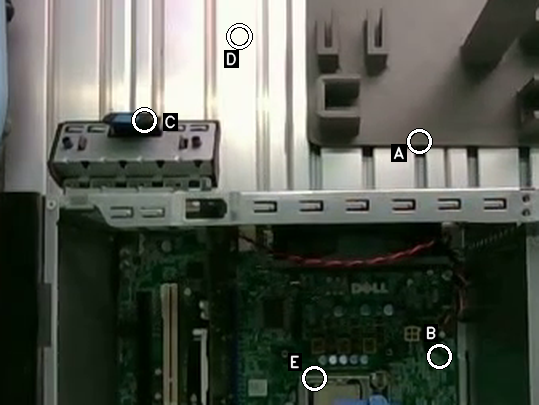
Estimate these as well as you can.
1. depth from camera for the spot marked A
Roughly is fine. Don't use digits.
Forty-seven centimetres.
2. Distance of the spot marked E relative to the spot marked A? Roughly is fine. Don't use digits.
Nineteen centimetres.
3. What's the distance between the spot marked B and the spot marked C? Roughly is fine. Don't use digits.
Twenty-five centimetres.
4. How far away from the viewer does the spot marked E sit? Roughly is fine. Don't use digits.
Forty-four centimetres.
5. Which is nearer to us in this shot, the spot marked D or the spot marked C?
The spot marked C.
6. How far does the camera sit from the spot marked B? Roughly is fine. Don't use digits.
Forty-three centimetres.
